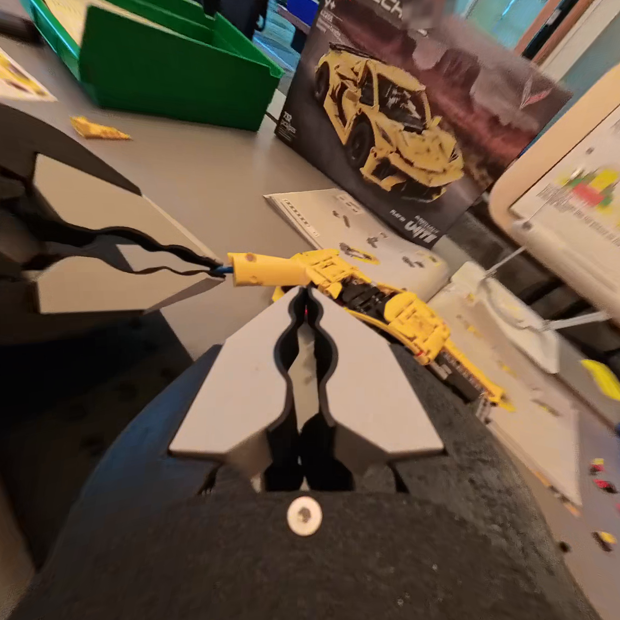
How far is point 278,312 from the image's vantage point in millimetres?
113

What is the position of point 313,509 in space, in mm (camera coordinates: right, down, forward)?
(1, 36, 50)

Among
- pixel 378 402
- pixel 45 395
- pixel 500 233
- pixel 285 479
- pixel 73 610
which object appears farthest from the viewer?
pixel 500 233

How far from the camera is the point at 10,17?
1.263 ft

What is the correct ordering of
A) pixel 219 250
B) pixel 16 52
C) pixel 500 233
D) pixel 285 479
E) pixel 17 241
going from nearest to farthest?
pixel 17 241, pixel 285 479, pixel 219 250, pixel 16 52, pixel 500 233

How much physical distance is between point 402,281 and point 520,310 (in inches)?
12.76

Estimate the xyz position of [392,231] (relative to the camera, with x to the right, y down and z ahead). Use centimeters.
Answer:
(15.3, -14.4, 53.1)

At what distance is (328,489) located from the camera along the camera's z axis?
0.191m

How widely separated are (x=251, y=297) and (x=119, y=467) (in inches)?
9.12

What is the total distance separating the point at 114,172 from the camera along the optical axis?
138 mm

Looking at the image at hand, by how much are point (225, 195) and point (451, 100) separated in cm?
35.8

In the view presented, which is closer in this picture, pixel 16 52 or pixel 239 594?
pixel 239 594

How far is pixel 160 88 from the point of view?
39.9cm

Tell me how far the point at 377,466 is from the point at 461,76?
1.781 feet

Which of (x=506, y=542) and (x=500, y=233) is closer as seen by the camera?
(x=506, y=542)

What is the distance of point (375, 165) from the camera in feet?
1.678

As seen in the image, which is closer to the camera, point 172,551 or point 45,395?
point 172,551

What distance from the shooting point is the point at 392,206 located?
527 mm

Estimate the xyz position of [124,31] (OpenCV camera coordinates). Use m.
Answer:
(-0.210, -0.314, 0.332)

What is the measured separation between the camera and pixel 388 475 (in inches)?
2.26

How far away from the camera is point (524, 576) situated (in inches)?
1.63

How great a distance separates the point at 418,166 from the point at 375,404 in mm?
512

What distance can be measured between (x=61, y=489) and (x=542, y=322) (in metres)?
0.675
